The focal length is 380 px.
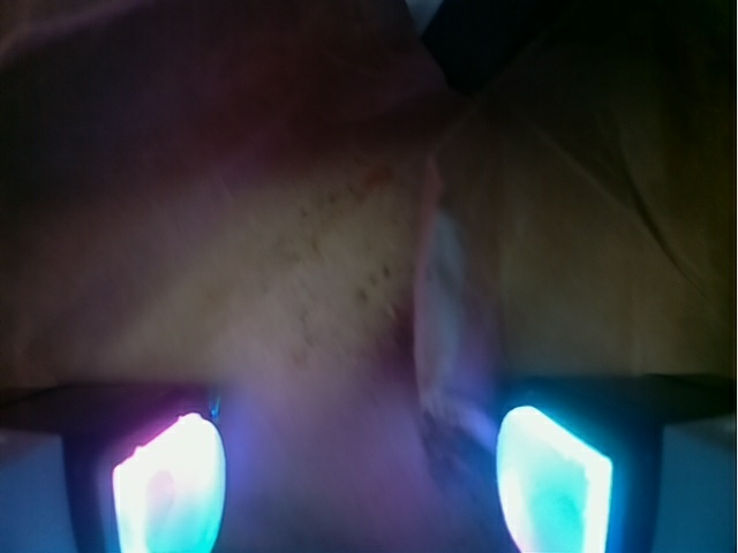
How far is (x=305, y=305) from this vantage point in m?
0.06

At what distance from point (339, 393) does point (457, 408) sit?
19 mm

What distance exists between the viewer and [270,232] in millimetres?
61

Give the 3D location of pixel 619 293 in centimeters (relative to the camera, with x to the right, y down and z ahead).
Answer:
(4.7, 0.2, 6.4)

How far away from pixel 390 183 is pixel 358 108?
1.4 centimetres

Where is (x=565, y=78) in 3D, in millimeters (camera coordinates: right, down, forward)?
(38, -36, 65)

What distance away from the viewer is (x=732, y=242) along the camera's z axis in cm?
6.4

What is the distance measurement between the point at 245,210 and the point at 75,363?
3.5 cm

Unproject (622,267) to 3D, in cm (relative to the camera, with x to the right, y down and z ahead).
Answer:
(4.8, -0.2, 6.4)

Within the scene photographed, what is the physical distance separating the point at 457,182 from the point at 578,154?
23 millimetres

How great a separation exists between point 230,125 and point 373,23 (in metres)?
0.03

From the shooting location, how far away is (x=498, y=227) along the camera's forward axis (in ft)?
0.21

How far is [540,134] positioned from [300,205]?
4.4cm

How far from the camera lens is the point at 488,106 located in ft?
0.21

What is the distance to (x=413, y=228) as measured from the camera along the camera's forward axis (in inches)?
2.48

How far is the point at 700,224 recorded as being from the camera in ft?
0.21

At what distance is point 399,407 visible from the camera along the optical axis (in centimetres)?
6.0

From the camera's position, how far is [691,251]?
0.07m
